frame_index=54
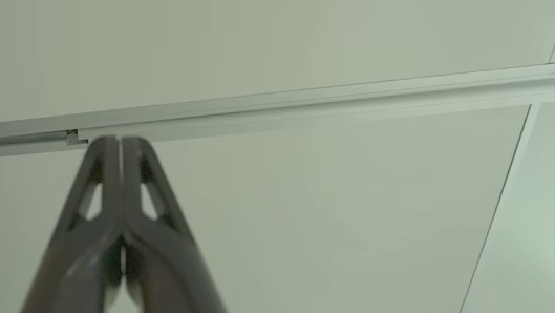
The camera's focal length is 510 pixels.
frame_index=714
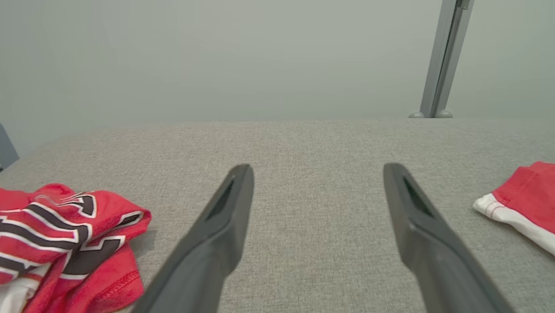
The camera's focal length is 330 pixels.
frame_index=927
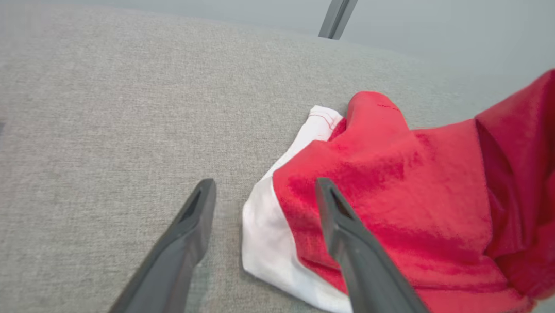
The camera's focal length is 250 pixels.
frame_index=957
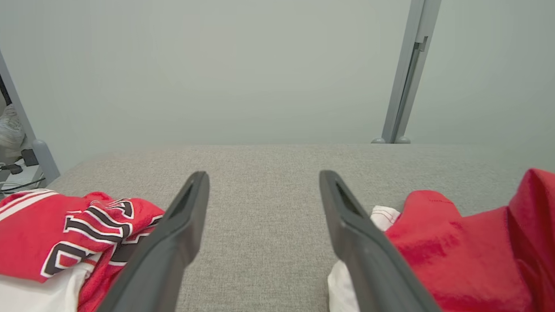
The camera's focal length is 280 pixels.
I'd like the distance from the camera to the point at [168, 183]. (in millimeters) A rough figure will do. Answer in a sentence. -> I'd say 362mm.
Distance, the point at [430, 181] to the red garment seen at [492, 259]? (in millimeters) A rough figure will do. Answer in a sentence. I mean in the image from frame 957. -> It's about 180mm.
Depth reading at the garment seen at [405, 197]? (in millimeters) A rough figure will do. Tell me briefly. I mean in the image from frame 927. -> Maybe 135mm.
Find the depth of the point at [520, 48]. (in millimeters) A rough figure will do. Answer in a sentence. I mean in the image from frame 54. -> It's 929mm away.
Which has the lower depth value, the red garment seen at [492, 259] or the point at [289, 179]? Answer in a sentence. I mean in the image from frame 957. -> The closer one is the red garment seen at [492, 259].
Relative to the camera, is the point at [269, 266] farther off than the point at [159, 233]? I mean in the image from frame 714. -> No
